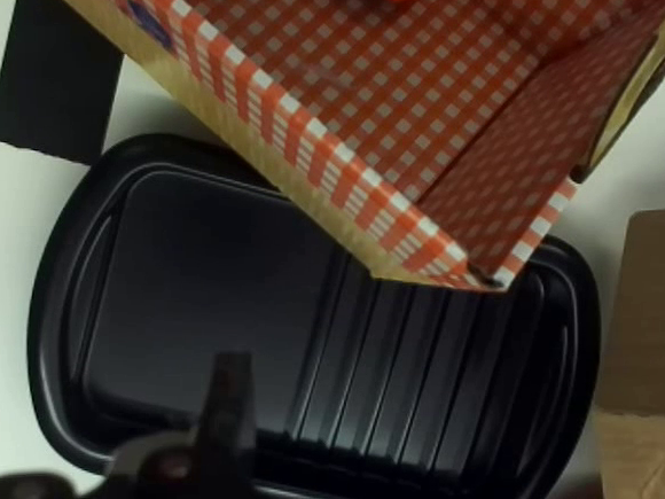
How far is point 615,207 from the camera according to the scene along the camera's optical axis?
41.6 cm

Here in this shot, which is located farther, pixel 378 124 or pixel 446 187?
pixel 378 124

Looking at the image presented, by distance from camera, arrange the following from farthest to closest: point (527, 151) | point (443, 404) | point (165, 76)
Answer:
point (443, 404) > point (165, 76) > point (527, 151)

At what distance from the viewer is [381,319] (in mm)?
407

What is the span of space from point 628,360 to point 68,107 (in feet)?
0.872

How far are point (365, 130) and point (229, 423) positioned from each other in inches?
9.91

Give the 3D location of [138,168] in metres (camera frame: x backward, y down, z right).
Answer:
(-0.361, -0.035, -0.084)

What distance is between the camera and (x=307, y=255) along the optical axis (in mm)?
398

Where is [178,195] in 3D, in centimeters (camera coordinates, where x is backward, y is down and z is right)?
(-38.5, -2.5, -7.1)

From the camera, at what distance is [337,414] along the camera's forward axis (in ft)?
1.346

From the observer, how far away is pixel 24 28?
371 mm

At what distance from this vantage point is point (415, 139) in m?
0.364

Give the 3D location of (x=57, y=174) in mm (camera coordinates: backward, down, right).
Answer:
(-381, -34, -125)

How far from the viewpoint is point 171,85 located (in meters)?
0.338

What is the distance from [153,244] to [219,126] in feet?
0.279

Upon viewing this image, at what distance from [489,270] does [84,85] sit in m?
0.216

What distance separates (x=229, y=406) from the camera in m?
0.132

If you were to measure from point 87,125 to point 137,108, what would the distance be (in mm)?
24

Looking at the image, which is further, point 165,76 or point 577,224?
point 577,224

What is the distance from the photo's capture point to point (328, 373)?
408 mm

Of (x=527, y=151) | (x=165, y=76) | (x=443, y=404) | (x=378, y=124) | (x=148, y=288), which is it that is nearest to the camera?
(x=527, y=151)

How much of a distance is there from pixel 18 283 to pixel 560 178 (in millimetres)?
249
